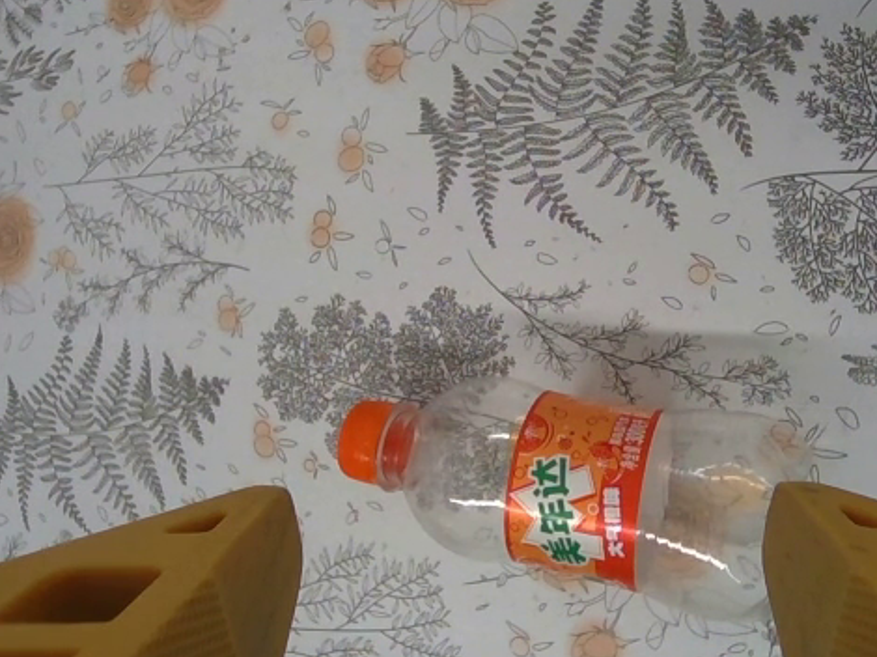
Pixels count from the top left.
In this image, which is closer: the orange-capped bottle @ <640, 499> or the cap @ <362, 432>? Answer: Measured from the camera, the closer of the orange-capped bottle @ <640, 499> and the cap @ <362, 432> is the orange-capped bottle.
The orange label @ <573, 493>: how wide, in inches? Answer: Width-wise, the orange label @ <573, 493> comes in at 1.5 in.
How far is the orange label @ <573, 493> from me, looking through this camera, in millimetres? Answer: The distance from the camera to the orange label @ <573, 493> is 219 mm.
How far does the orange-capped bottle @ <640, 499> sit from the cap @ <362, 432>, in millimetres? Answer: The cap @ <362, 432> and the orange-capped bottle @ <640, 499> are 104 mm apart.
